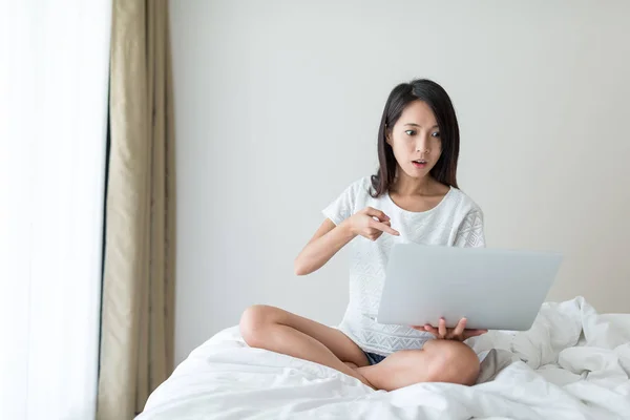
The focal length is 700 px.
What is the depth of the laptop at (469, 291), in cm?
148.7
